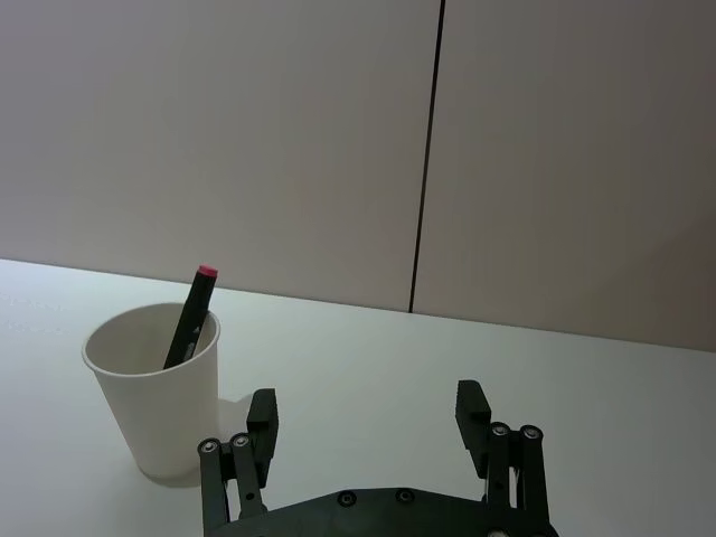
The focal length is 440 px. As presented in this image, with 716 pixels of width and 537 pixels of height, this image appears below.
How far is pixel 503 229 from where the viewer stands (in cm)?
48.9

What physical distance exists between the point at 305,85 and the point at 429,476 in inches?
15.28

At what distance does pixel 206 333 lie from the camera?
338 mm

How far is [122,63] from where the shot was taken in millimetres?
474

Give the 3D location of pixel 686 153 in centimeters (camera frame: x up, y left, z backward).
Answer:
(10.9, -31.3, -41.3)

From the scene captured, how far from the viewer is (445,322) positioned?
0.55m

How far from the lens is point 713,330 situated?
0.49 metres

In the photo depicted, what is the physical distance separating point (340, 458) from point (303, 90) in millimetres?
358

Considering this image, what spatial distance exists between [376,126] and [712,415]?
1.460ft

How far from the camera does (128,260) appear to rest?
601mm

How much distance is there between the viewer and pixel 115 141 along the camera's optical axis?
51.9 centimetres

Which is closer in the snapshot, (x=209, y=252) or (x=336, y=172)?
(x=336, y=172)

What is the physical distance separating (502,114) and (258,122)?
0.838 ft

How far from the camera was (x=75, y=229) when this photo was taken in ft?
1.94

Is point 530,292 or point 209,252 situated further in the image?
point 209,252

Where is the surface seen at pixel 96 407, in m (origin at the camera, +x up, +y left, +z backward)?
(-0.128, 0.239, -0.404)

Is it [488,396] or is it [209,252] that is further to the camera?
[209,252]

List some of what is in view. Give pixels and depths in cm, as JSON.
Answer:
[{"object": "pen holder", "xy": [157, 392], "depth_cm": 28.6}]
